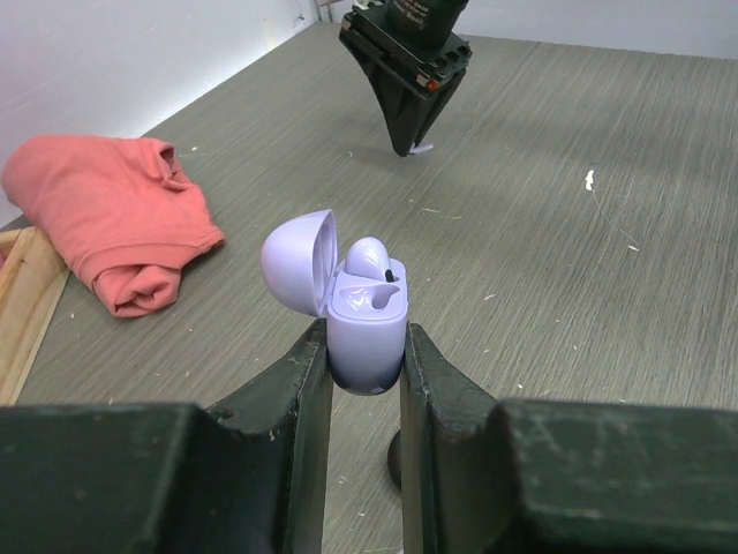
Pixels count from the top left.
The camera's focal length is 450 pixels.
| the case at (367, 330) depth estimate (mm) | 106 |
| point (63, 426) depth estimate (mm) | 33 |
| point (258, 74) depth estimate (mm) | 692 |
| point (373, 211) depth estimate (mm) | 433 |
| point (88, 371) depth estimate (mm) | 354 |
